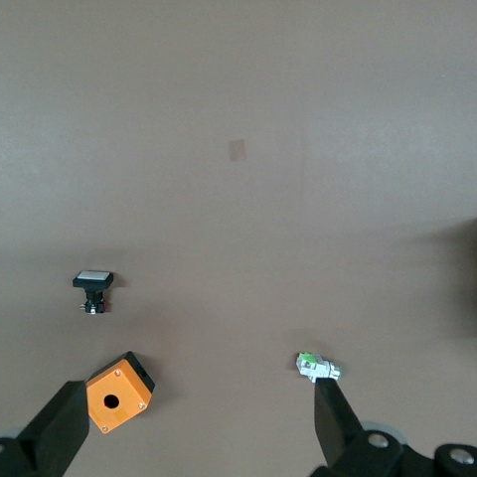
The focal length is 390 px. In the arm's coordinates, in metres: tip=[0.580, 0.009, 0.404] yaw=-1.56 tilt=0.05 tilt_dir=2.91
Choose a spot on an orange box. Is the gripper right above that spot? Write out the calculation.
Orange box: at (119, 388)
Where the gripper would land: (224, 246)
Gap right in the picture ≈ -0.148 m
Gap up in the picture ≈ -0.188 m
Picture right, in the arm's axes = (cos(yaw), sin(yaw)) = (cos(-1.56), sin(-1.56)) = (0.011, -1.000)
Picture up, in the arm's axes = (-sin(yaw), cos(yaw)) = (1.000, 0.011)
Move = gap right × picture right + gap up × picture up = -0.148 × (0.011, -1.000) + (-0.188) × (1.000, 0.011) = (-0.190, 0.146) m
Goal = tip + move = (0.580, 0.009) + (-0.190, 0.146) = (0.390, 0.155) m
Distance to move = √((-0.190)² + 0.146²) = 0.240 m
Lined up (within 0.02 m)? 0.240 ≥ 0.02, so no
